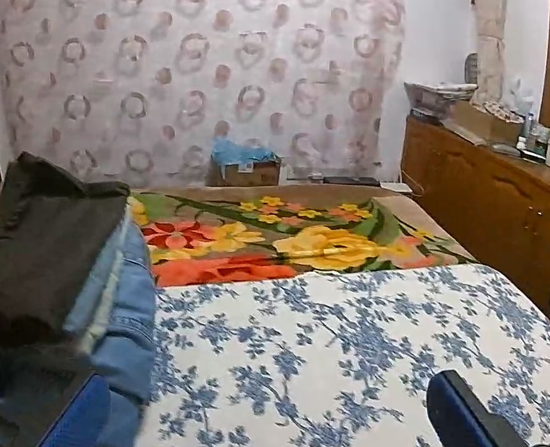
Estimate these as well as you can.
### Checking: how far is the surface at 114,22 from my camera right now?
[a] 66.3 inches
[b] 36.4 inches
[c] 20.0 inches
[a] 66.3 inches

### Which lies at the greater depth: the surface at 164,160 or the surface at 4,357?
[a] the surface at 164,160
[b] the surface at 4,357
[a] the surface at 164,160

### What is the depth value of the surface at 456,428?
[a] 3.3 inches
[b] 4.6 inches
[a] 3.3 inches

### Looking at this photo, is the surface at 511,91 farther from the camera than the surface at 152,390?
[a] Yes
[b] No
[a] Yes

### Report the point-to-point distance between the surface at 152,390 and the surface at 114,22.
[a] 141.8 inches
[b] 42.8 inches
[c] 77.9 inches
[c] 77.9 inches

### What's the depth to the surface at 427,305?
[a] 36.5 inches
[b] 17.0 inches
[b] 17.0 inches

